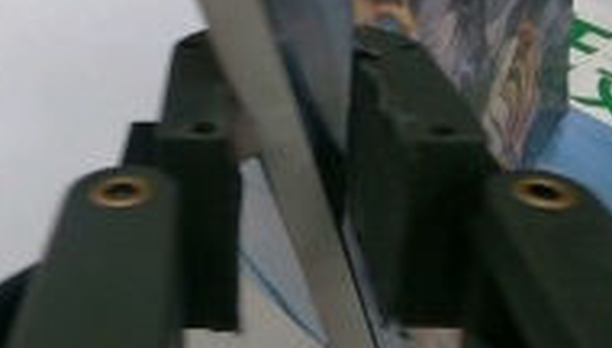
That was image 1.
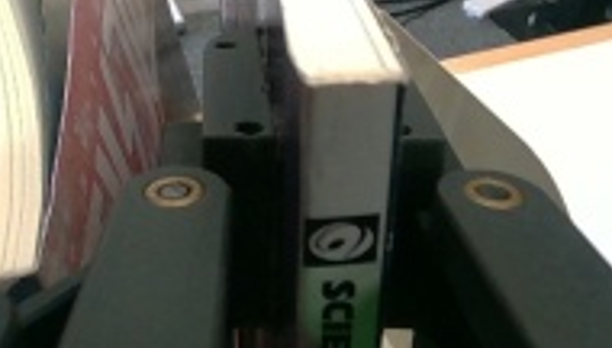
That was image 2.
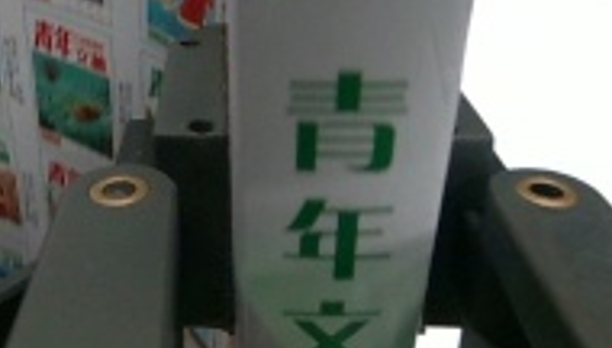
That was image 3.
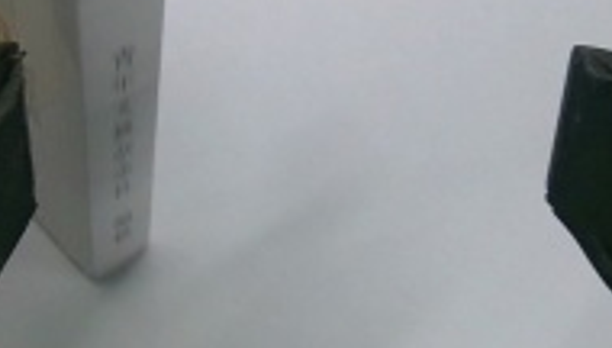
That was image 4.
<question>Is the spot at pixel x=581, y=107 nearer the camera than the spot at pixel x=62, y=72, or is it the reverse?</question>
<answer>The spot at pixel x=581, y=107.</answer>
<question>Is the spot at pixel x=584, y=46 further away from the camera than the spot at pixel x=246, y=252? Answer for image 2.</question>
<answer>Yes.</answer>
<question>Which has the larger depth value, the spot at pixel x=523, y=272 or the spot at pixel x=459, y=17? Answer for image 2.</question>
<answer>The spot at pixel x=459, y=17.</answer>
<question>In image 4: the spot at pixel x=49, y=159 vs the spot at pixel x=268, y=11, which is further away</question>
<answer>The spot at pixel x=268, y=11.</answer>
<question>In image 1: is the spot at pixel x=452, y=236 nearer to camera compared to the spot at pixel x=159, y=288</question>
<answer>No.</answer>
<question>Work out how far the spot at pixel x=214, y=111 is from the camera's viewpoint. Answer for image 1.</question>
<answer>3 inches.</answer>
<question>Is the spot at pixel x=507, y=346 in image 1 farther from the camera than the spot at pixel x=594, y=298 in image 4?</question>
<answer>No.</answer>
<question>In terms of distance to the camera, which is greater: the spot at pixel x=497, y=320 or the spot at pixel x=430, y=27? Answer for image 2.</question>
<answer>The spot at pixel x=430, y=27.</answer>
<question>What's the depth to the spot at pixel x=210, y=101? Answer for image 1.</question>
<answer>3 inches.</answer>
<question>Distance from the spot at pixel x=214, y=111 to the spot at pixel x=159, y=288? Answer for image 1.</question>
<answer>1 inch.</answer>
